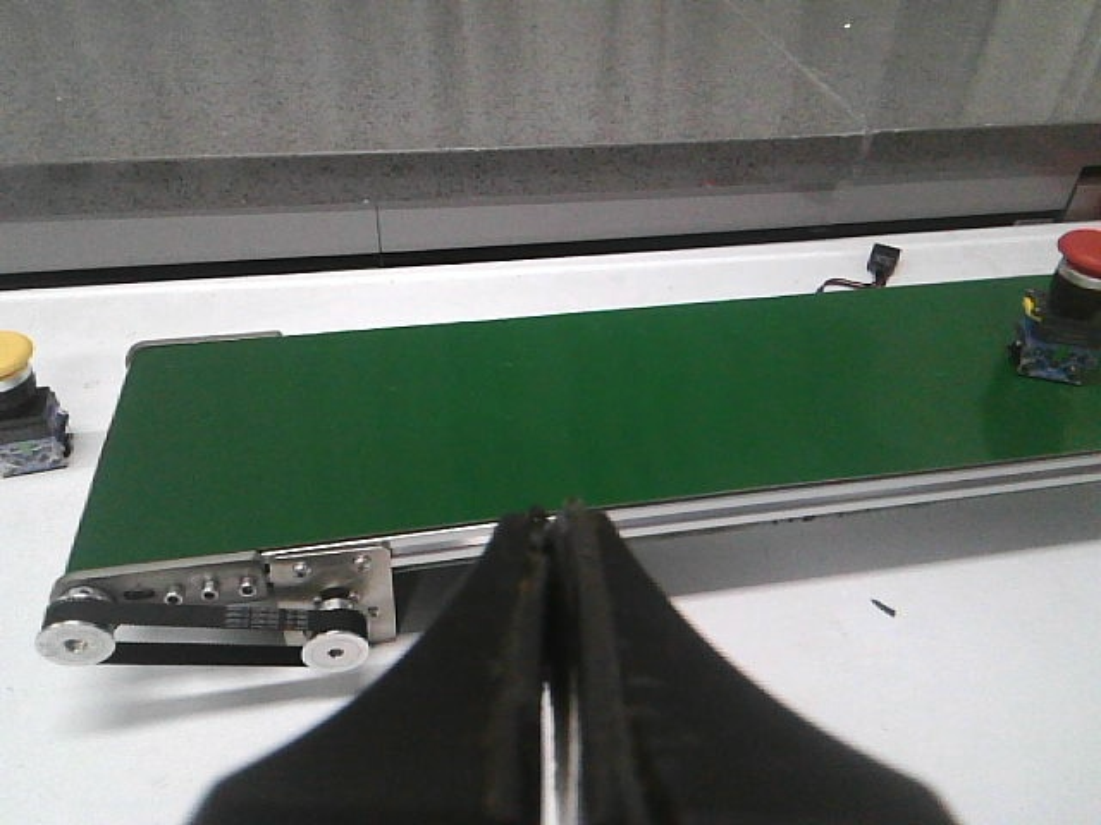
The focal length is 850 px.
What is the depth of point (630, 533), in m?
0.389
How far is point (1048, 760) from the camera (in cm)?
37.2
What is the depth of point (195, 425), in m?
0.411
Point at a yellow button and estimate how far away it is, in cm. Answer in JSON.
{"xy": [18, 348], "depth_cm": 44.4}
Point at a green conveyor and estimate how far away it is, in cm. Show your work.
Pixel: (303, 439)
Opposite edges: (100, 460), (1006, 357)
Span in pixels = √((1006 - 100)² + (460 - 357)²) = 912 px
Actual span ≈ 47.0 cm
Depth = focal length · actual span / span in pixels = 850 · 47.0 / 912 = 43.8 cm
